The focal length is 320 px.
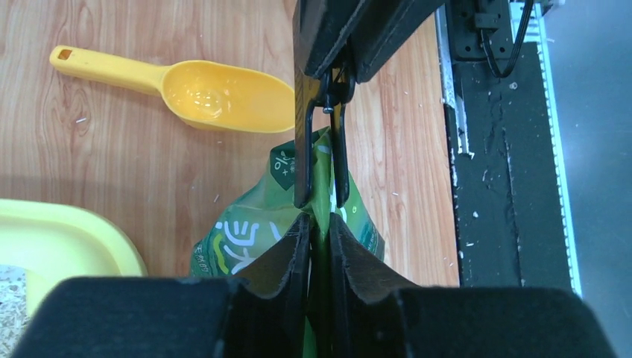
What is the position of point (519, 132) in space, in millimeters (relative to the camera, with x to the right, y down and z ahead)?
(214, -54, 346)

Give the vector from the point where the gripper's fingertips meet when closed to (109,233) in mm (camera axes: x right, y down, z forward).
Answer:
(-141, 17, 64)

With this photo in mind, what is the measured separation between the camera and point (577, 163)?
350 mm

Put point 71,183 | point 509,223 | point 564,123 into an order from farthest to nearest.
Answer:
point 564,123, point 509,223, point 71,183

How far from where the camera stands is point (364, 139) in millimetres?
329

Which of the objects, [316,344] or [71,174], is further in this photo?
[71,174]

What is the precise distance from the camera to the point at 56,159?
0.292 m

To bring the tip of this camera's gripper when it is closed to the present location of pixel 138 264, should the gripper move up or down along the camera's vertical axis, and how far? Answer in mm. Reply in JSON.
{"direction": "down", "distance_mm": 38}

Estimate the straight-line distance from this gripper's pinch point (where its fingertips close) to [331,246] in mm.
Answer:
38

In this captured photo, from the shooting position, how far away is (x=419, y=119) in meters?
0.339

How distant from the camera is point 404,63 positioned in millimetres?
346

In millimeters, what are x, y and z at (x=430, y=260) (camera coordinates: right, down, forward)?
(108, 78, 321)

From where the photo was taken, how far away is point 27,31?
11.97 inches

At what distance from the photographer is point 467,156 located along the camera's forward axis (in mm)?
338

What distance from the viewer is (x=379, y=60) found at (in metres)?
0.100

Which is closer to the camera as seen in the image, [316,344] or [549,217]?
[316,344]

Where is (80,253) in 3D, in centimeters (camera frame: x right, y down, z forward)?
(-15.0, 4.4, 19.8)

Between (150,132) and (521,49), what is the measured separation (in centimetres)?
40.4

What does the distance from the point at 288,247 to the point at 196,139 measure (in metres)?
0.243

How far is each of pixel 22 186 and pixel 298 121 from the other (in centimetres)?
30.0

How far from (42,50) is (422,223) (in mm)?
405

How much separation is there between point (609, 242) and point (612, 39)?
238mm

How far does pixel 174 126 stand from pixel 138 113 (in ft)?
0.115

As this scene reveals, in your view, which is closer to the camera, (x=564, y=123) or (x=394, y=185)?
(x=394, y=185)

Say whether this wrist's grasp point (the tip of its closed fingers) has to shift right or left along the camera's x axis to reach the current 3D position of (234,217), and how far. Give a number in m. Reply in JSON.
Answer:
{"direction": "left", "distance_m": 0.046}

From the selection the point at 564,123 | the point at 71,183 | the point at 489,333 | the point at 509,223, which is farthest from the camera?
the point at 564,123

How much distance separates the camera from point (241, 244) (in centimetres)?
17.1
